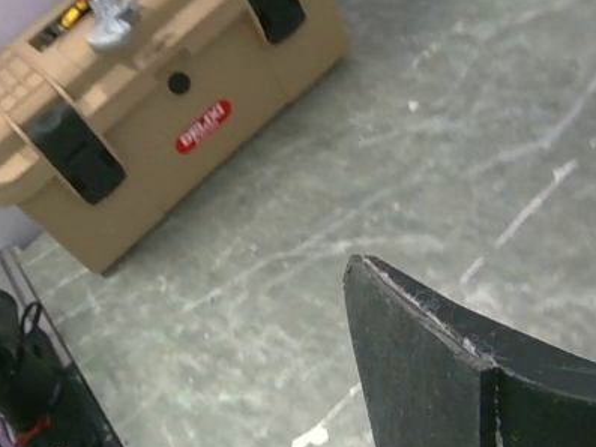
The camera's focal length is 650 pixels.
The estimated distance from the surface at (51, 125) to the surface at (460, 380) is 22.3 inches.
Measured in 3D, the distance from the surface at (298, 344) to the surface at (391, 246) is 4.6 inches.
The camera sees the surface at (171, 254) at a depth of 27.6 inches.
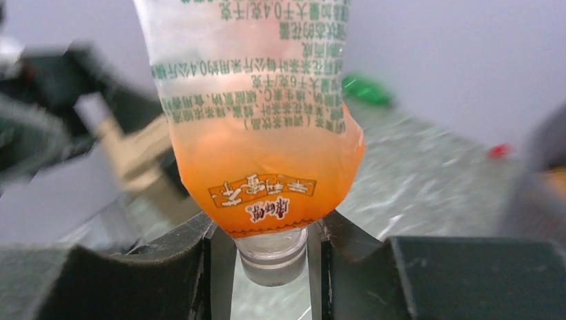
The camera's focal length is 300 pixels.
The estimated distance from the surface at (457, 56) to the surface at (378, 120) is 9.4 inches.
Measured in 3D, the distance from the surface at (195, 149) to the surface at (551, 285) is 2.6 inches.
The camera sees the surface at (420, 73) at a depth of 27.7 inches.
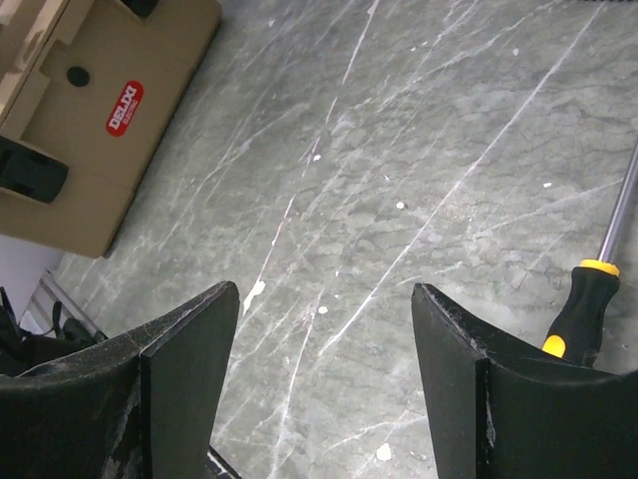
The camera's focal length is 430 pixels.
The estimated distance from the surface at (189, 388) to the surface at (203, 174) is 17.3 inches.
Measured in 3D, the distance from the surface at (71, 249) to the surface at (257, 22) is 15.2 inches.
The camera sees the surface at (110, 40) at a depth of 21.4 inches.
